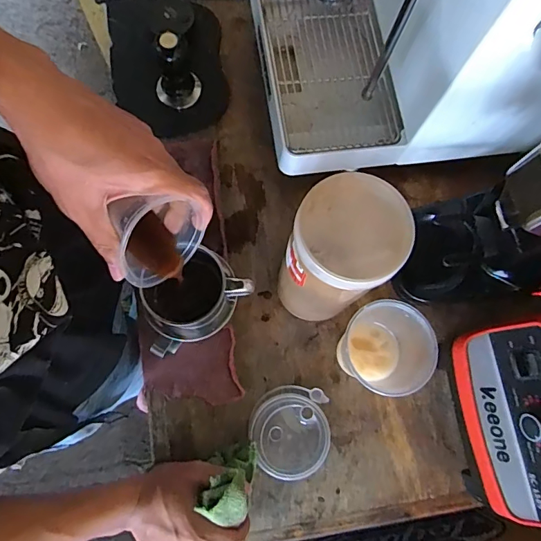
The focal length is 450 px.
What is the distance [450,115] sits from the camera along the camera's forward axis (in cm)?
45.6

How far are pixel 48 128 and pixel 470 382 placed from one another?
1.398 feet

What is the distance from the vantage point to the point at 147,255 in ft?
1.237

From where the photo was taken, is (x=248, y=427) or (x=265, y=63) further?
(x=265, y=63)

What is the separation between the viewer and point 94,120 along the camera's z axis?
0.271m

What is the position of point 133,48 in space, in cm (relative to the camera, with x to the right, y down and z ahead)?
(-18.7, -30.3, 60.9)

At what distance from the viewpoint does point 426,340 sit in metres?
0.427

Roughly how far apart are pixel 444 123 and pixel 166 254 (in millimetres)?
321

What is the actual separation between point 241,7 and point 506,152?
15.92 inches

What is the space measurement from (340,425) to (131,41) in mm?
563

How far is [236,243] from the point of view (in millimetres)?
546

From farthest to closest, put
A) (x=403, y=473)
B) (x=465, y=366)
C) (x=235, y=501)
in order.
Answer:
(x=403, y=473) > (x=465, y=366) > (x=235, y=501)

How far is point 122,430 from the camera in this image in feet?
3.895

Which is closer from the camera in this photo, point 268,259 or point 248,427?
point 248,427

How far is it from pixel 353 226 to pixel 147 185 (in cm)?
18.6

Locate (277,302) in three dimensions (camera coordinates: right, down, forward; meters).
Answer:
(0.009, 0.038, 0.532)

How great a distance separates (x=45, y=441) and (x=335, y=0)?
0.575m

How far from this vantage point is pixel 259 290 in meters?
0.534

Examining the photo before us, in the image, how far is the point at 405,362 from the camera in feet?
1.573

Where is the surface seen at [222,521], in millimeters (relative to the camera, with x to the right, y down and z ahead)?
(-45, 233, 414)

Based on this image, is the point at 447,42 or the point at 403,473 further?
the point at 403,473

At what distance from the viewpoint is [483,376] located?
43.8cm

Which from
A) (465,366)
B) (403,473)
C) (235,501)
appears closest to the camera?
(235,501)
